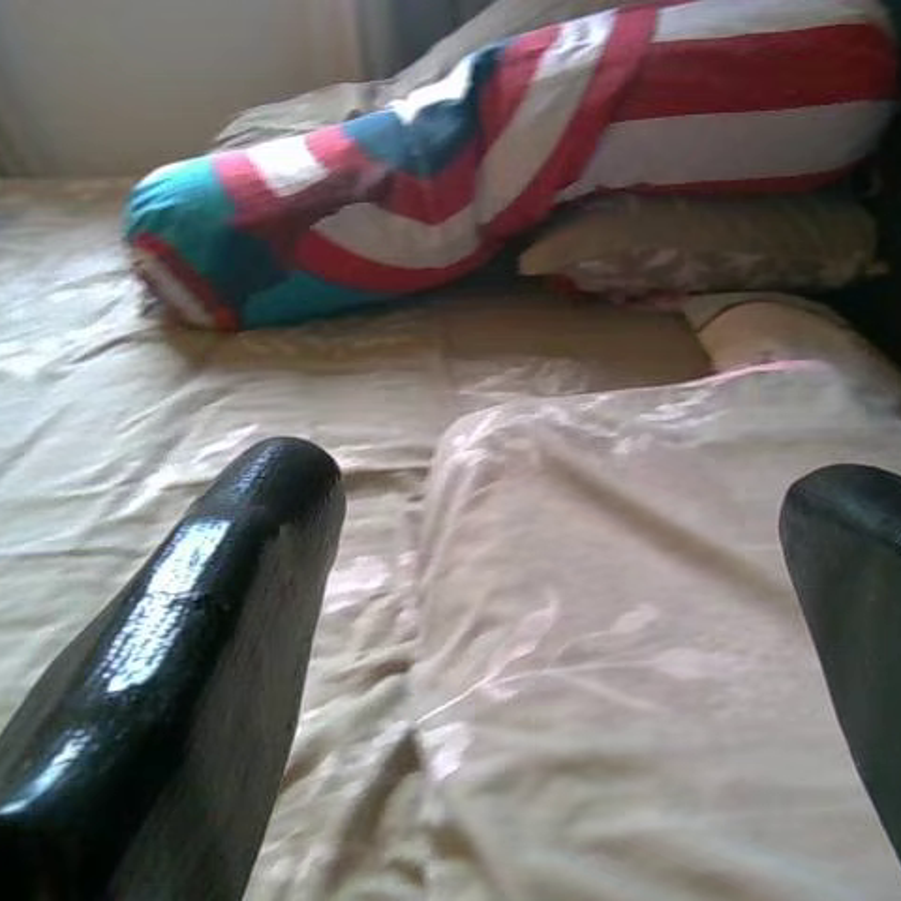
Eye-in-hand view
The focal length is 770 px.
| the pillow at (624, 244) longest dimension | 39.0 cm |
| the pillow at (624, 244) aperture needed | 10.3 cm |
